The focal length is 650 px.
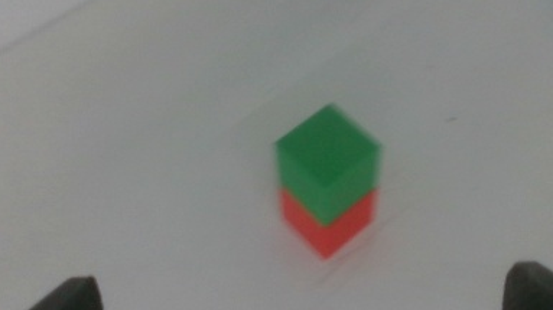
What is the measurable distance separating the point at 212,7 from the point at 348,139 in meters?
0.330

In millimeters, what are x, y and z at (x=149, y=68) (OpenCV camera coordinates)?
(-126, -86, 653)

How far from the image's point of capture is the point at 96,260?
524mm

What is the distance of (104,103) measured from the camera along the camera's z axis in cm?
63.1

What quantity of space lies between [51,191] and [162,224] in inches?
4.25

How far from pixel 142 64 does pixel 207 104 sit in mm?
89

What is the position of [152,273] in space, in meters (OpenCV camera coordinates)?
(-0.097, 0.093, 0.513)

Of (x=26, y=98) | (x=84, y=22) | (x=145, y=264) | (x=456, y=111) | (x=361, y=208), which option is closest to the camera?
(x=361, y=208)

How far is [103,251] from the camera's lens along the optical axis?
20.81 inches

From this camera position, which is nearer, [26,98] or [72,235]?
[72,235]

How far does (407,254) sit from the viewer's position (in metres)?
0.499

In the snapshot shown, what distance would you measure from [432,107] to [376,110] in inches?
1.95

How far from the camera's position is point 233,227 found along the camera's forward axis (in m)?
0.531

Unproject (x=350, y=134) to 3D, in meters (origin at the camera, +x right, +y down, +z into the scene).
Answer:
(0.048, -0.013, 0.426)

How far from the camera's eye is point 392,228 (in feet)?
1.685

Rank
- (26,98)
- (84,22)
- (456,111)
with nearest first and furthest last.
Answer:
1. (456,111)
2. (26,98)
3. (84,22)

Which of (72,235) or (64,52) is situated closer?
(72,235)

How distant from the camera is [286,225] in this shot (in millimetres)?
526

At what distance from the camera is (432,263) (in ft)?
1.616

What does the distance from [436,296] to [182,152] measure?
0.253m

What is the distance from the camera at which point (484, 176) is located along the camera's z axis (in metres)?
0.531

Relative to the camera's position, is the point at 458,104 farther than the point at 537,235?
Yes

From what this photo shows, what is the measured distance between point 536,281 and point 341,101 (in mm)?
500
